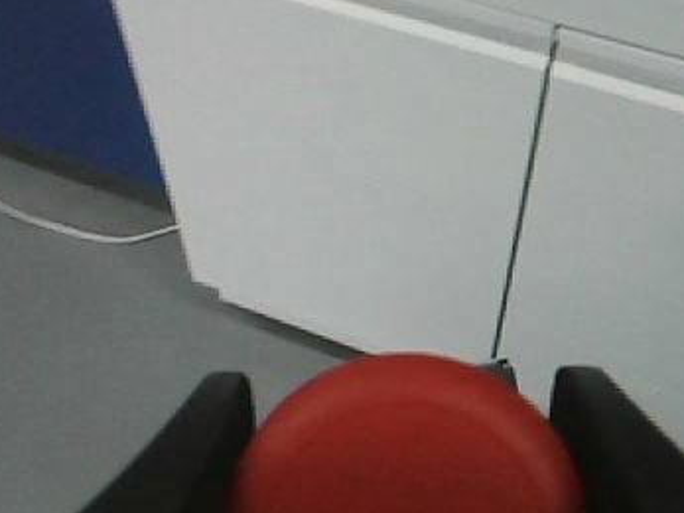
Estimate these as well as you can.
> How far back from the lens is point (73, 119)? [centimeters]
115.8 cm
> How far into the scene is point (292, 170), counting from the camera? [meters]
0.884 m
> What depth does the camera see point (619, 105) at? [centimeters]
63.8 cm
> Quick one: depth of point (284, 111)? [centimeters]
81.7 cm
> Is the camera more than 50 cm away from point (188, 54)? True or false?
true
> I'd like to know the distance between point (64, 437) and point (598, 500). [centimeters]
115.0 cm
